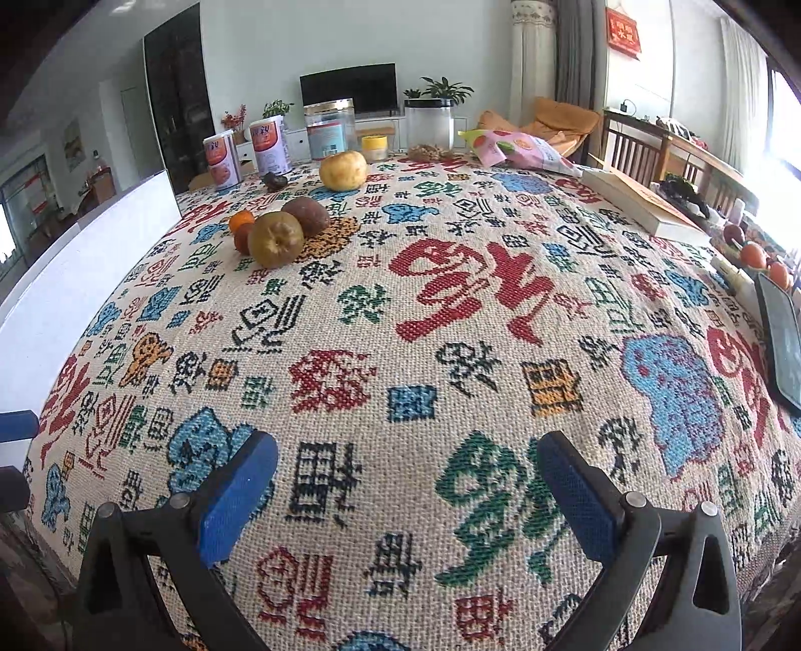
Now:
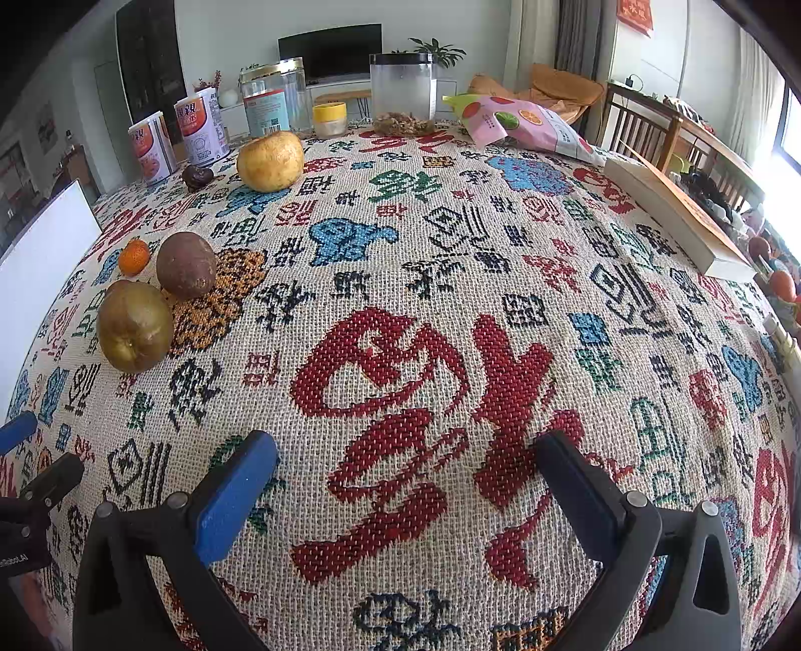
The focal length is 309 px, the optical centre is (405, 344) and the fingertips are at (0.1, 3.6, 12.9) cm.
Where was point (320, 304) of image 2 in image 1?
[400, 238]
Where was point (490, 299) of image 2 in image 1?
[495, 236]
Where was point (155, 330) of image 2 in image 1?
[297, 237]
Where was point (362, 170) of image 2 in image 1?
[407, 181]
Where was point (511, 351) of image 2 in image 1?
[508, 255]
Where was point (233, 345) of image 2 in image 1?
[347, 254]
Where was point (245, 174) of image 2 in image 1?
[328, 177]
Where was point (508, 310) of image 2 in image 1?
[506, 241]
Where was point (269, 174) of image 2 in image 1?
[347, 177]
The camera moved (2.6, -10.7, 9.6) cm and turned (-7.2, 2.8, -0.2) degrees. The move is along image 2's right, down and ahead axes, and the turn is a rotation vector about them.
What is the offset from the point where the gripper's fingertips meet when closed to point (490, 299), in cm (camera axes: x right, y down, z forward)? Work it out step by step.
In image 1: (495, 236)
Lens distortion: too large to triangulate
Depth ≈ 15.4 cm
Right of the camera ≈ 4.4 cm
Down from the camera ≈ -2.3 cm
From the fingertips = (right, down, depth) - fingertips = (4.4, -2.3, 15.4) - (0.1, 3.6, 12.9) = (4.3, -5.9, 2.5) cm
Is that point where the fingertips would close? no
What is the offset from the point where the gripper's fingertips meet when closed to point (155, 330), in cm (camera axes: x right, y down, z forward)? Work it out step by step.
In image 1: (297, 237)
Lens distortion: too large to triangulate
Depth ≈ 11.5 cm
Right of the camera ≈ -12.3 cm
Down from the camera ≈ -0.7 cm
From the fingertips = (right, down, depth) - fingertips = (-12.3, -0.7, 11.5) - (0.1, 3.6, 12.9) = (-12.4, -4.3, -1.4) cm
Is that point where the fingertips would close? no
